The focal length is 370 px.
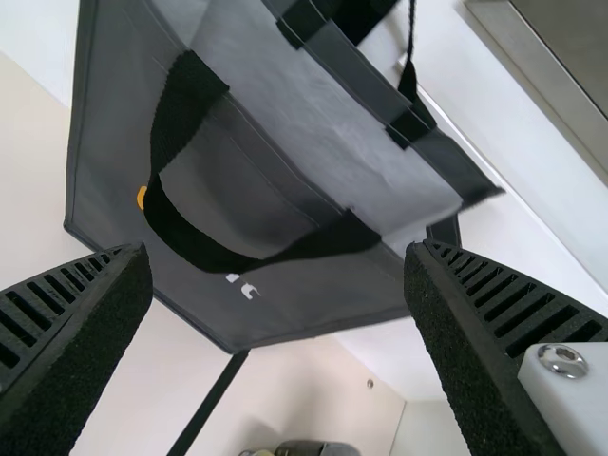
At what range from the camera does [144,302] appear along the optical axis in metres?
0.11

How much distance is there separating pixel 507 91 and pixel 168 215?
1.270 feet

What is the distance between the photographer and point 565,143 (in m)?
0.43

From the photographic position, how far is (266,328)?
42.4 cm

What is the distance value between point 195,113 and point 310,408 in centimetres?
51.4

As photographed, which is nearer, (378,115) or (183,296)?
(378,115)

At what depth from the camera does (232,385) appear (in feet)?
1.72

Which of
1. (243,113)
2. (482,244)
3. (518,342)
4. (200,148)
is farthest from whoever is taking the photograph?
(482,244)

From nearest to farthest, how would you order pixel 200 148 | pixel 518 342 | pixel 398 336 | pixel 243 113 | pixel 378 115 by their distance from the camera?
pixel 518 342 → pixel 243 113 → pixel 200 148 → pixel 378 115 → pixel 398 336

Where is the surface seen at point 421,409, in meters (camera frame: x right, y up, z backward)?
(0.201, -0.315, -0.640)

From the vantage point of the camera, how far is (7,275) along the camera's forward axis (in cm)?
43.4

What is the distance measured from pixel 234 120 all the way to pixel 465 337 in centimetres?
15.9

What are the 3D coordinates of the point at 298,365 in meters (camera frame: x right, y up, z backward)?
(-0.009, -0.219, -0.593)

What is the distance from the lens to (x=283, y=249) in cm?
24.8

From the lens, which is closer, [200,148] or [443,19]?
[200,148]

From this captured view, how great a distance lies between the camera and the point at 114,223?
0.41 m

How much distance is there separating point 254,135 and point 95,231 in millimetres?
345

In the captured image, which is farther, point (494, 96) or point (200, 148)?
point (494, 96)

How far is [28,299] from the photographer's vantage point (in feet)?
0.26

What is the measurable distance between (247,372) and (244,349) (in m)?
0.05

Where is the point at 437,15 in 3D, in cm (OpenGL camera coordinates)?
(14.0, 22.3, -38.9)

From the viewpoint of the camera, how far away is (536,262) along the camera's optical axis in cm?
36.2

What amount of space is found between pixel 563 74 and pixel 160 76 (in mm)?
410
